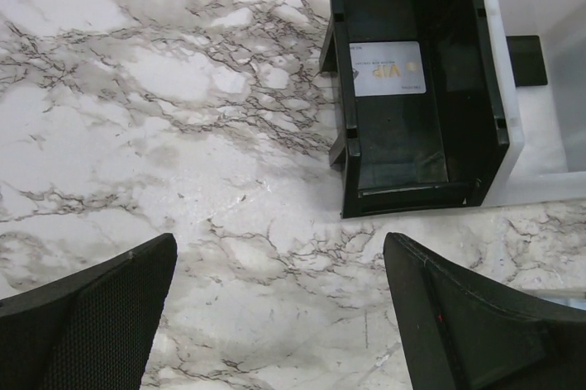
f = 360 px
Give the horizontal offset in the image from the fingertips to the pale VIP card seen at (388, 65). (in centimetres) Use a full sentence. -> To be in line with the pale VIP card seen at (388, 65), the fingertips should slide 9.6 cm to the right.
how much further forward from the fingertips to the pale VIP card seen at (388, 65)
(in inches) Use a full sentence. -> Along where the gripper points, the separation between its tips and the pale VIP card seen at (388, 65) is 9.1 in.
